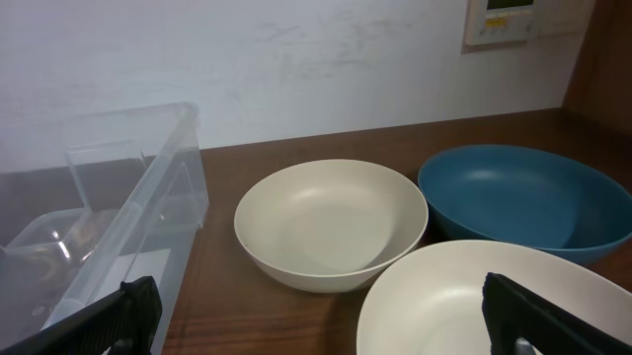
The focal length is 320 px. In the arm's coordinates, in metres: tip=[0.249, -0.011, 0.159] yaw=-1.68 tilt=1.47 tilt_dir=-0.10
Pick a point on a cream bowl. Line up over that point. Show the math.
Cream bowl: pixel (434, 301)
Where the gripper would land: below the image
Error right in the image ≈ 0.089 m
Error up in the image ≈ 0.114 m
Image right, in the arm's axes = (cos(yaw), sin(yaw)) = (cos(-1.68), sin(-1.68)) = (-0.109, -0.994)
Image up, in the arm's axes = (-sin(yaw), cos(yaw)) = (0.994, -0.109)
Move = error right * image right + error up * image up = 0.089 * (-0.109, -0.994) + 0.114 * (0.994, -0.109) = (0.104, -0.101) m
Goal = tip + move = (0.249, -0.011) + (0.104, -0.101) = (0.353, -0.112) m
Distance to move = sqrt(0.104^2 + (-0.101)^2) = 0.145 m
Already lined up (within 0.02 m)? 0.145 >= 0.02, so no
